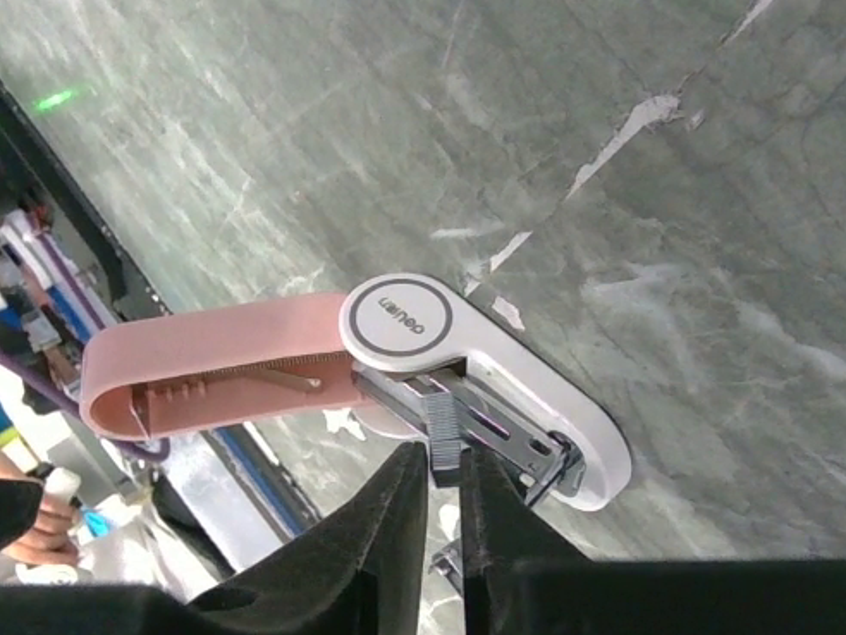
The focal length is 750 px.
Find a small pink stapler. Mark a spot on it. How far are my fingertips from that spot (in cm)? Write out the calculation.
Where the fingertips would meet: at (445, 458), depth ≈ 14.9 cm
Small pink stapler: at (392, 346), depth ≈ 15.0 cm
Ahead = object depth - fingertip depth = 15.0 - 14.9 = 0.1 cm
Right of the fingertips ≈ -1.1 cm
Down from the fingertips ≈ -2.2 cm
Straight-line distance = sqrt(ahead^2 + right^2 + down^2) = sqrt(0.1^2 + (-1.1)^2 + (-2.2)^2) = 2.5 cm
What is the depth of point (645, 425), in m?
0.14
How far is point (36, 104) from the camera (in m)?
0.34
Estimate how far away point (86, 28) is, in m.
0.24
